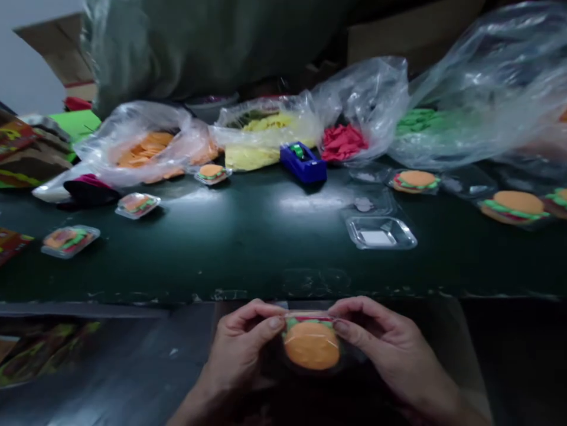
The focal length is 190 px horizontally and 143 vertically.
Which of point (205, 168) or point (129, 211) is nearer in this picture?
point (129, 211)

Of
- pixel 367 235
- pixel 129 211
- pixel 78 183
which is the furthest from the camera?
pixel 78 183

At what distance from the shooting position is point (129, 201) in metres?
0.386

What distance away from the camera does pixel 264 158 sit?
52.8cm

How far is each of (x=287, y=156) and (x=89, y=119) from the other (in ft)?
6.545

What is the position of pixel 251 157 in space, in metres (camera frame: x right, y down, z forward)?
(-0.091, -0.206, 0.521)

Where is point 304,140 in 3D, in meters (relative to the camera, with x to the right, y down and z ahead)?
(0.060, -0.290, 0.582)

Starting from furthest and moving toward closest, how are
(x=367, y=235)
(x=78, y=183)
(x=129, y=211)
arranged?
(x=78, y=183) > (x=129, y=211) > (x=367, y=235)

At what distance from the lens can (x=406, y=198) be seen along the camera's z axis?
0.442m

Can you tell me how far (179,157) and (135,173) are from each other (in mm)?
130

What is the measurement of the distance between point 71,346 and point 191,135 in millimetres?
1310

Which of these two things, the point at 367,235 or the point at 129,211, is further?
the point at 129,211

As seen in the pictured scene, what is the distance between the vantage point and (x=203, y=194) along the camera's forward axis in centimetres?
47.1

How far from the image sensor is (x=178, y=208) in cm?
42.8

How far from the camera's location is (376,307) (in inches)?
8.19

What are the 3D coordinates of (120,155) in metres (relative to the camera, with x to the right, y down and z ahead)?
(-0.544, -0.254, 0.567)

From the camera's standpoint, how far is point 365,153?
0.493 meters

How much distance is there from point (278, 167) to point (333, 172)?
16.4 cm

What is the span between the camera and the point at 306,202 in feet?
1.389

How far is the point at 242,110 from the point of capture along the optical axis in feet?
1.921

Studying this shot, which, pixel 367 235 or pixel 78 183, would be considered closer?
pixel 367 235

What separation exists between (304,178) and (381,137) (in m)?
0.221

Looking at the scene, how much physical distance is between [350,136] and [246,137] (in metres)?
0.293
